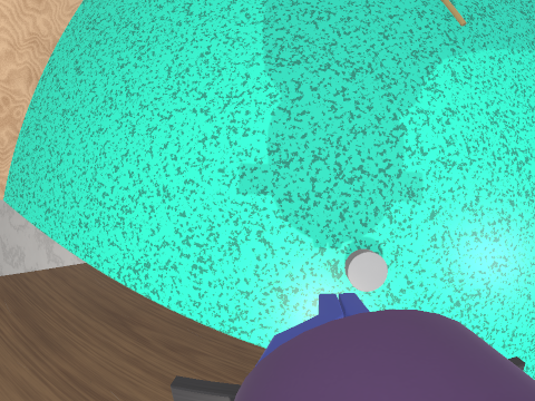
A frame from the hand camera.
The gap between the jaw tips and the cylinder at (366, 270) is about 3in.
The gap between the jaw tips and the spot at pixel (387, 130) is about 6in.
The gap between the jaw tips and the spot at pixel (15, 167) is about 17in.
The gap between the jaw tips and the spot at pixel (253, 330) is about 5in.
